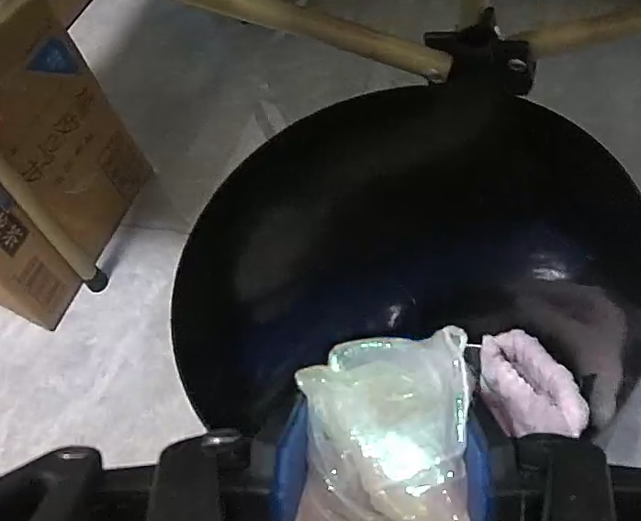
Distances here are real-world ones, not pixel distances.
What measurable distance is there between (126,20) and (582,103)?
68.5cm

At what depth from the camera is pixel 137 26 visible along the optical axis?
3.138 feet

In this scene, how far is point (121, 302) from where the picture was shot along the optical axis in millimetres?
678

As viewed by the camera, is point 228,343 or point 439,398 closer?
point 439,398

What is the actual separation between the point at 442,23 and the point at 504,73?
1.784ft

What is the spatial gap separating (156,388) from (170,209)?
0.209 m

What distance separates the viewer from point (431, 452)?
122 mm

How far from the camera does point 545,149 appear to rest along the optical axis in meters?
0.324

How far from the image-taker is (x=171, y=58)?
0.884m

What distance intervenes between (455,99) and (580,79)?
0.432 metres

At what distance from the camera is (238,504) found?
0.304 feet

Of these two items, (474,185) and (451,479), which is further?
(474,185)

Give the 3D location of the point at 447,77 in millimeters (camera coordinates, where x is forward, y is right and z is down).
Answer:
(295, 56, -82)

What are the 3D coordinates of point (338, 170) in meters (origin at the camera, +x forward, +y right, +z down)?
(0.369, 0.009, -0.049)

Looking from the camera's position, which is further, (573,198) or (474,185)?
(474,185)

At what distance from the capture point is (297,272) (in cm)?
39.0

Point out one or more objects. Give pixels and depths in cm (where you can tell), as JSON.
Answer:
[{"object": "black bin", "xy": [418, 209], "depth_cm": 39.2}, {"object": "lilac cloth", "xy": [533, 379]}, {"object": "crumpled clear plastic bag", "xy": [390, 438]}]

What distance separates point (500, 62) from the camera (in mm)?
284
